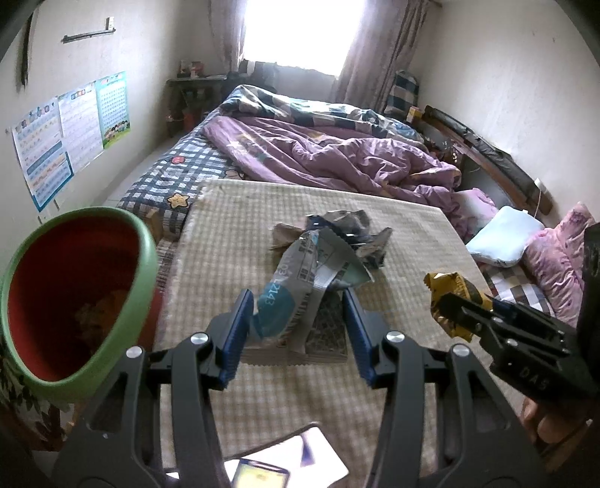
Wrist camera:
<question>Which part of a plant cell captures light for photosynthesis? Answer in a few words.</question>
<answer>The chloroplast</answer>
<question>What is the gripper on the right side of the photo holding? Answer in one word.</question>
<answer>Wrapper</answer>
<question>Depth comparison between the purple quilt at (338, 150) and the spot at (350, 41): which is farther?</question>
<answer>the spot at (350, 41)</answer>
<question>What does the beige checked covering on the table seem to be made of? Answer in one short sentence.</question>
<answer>It seems to be made of woven fabric.</answer>
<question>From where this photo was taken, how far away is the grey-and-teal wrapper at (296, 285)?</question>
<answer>~10.0 cm</answer>
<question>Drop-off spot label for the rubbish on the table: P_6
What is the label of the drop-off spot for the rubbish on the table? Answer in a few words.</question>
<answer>P_6</answer>
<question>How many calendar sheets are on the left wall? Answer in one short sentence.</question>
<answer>There are three calendar sheets on the left wall.</answer>
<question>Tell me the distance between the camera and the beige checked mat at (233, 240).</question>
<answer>~30.1 cm</answer>
